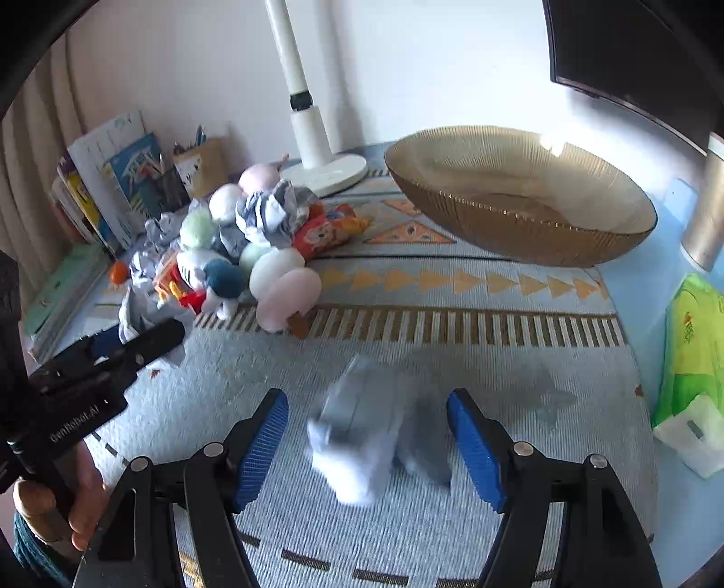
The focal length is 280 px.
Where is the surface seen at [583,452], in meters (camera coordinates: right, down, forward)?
(0.121, 0.074, 0.106)

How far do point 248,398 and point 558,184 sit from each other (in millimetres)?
384

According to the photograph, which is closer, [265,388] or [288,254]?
[265,388]

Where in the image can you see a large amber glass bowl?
(520, 199)

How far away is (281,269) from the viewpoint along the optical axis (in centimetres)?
20.3

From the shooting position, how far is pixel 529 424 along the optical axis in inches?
4.97

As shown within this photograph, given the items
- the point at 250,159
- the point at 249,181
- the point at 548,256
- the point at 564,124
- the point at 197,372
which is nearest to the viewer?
the point at 548,256

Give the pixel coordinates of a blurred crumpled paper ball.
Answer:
[366, 429]

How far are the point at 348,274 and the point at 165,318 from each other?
0.145 meters

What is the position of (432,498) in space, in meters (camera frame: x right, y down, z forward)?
(0.033, 0.088, 0.114)

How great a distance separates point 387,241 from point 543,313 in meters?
0.150

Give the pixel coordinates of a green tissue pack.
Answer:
(692, 348)

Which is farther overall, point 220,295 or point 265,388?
point 220,295

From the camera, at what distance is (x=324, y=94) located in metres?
0.349

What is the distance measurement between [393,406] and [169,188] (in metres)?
0.642

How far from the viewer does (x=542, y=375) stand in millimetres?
143

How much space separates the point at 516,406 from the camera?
135 millimetres

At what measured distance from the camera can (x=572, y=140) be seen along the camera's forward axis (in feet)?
0.985

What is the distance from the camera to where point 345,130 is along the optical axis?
40.0cm

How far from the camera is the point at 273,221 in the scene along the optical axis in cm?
19.6
